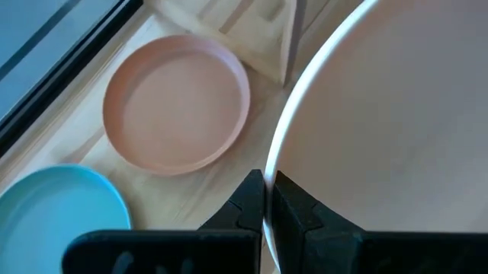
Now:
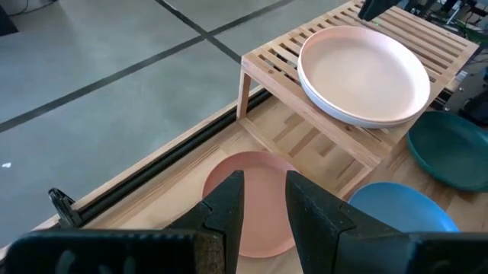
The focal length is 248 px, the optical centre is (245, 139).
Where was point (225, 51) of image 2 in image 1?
out of view
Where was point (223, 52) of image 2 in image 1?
out of view
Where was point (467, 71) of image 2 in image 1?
out of view
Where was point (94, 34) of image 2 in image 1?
out of view
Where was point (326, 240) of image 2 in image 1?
on the gripper
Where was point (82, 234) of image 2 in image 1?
on the gripper
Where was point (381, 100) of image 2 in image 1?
out of view
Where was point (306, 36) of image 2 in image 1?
out of view
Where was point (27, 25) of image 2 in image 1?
out of view
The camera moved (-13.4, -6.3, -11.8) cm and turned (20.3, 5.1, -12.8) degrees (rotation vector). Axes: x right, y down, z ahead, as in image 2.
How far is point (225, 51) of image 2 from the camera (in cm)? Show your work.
Match in image 1: out of view, so can't triangulate
Depth: about 208.1 cm
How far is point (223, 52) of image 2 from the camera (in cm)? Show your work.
Match in image 1: out of view, so can't triangulate
Depth: about 207.2 cm
